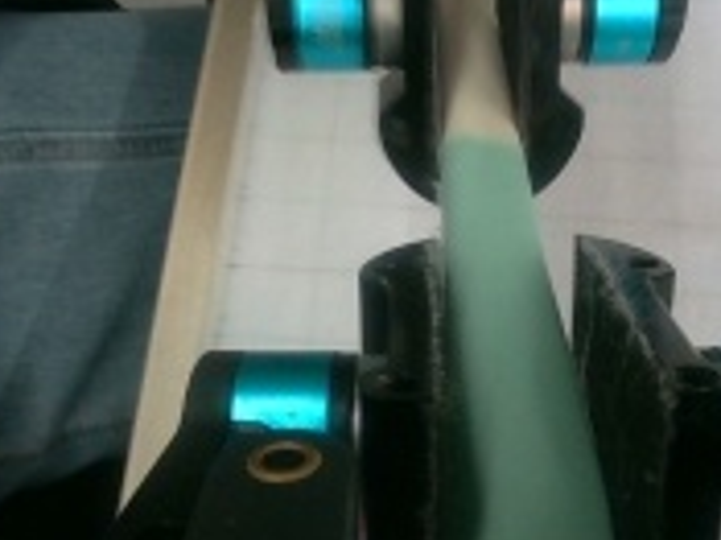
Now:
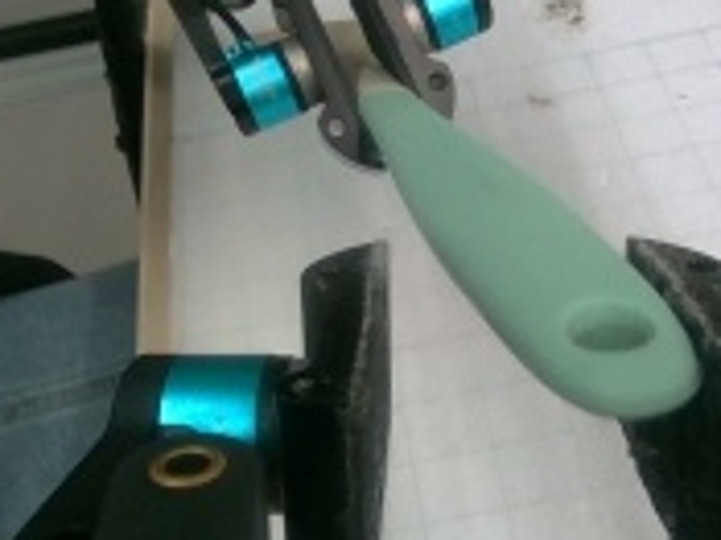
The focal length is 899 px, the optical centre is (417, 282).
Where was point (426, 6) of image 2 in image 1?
moved
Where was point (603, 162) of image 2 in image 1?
out of view
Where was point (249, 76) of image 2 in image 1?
moved
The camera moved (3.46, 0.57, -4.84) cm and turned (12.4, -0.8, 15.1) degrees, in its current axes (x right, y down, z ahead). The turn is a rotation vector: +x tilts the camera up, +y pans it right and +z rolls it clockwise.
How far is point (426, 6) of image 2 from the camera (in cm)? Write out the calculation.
Match in image 1: it moved, so can't triangulate
Depth by eye ≈ 17.2 cm
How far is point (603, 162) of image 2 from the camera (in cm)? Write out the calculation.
Match in image 1: out of view, so can't triangulate
Depth by eye ≈ 32.5 cm
